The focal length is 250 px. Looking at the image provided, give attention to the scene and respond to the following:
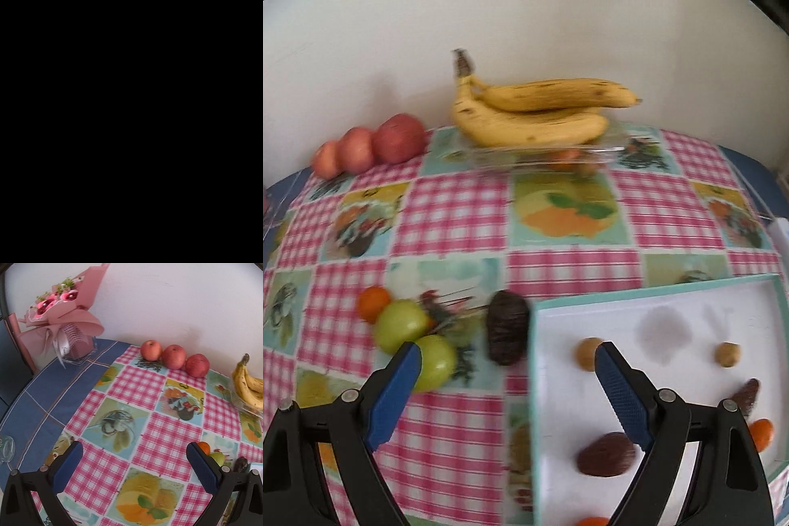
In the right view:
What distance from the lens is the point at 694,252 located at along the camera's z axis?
21.4 centimetres

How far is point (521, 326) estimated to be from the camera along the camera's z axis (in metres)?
0.17

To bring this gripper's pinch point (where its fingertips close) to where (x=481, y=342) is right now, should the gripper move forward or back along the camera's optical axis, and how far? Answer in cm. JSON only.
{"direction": "forward", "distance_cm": 6.5}

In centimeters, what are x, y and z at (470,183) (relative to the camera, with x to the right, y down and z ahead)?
(-6.4, -9.4, 27.5)

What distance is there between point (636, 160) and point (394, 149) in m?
0.33

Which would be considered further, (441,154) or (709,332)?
(441,154)

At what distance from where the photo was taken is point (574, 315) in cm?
19.3

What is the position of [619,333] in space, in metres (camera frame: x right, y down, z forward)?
(0.077, 0.056, 0.186)

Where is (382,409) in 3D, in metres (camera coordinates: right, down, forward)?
(-0.047, 0.049, 0.062)

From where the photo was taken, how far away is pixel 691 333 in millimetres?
181

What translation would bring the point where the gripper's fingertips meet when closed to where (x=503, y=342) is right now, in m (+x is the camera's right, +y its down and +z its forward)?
(-0.007, 0.013, 0.045)

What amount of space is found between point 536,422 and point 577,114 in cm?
28.3

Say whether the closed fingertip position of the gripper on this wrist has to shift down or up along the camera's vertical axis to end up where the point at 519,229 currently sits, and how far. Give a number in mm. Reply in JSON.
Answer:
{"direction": "up", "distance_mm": 76}

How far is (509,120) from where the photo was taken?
22.4 centimetres

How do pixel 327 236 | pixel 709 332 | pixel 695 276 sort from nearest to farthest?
pixel 709 332
pixel 695 276
pixel 327 236

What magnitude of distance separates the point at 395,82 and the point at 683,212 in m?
0.44

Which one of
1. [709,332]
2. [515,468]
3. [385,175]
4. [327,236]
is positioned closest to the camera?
[515,468]

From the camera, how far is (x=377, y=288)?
0.19 m

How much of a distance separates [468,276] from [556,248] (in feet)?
0.27

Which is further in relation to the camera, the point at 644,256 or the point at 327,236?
the point at 327,236

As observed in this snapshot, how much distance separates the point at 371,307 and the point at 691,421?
225mm

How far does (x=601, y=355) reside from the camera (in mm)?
103

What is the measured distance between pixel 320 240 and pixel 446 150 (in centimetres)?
21.7

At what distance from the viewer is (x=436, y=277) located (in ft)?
0.71

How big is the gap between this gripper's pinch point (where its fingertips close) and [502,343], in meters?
0.05

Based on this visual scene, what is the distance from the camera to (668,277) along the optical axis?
205 mm

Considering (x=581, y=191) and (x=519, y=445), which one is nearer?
(x=519, y=445)
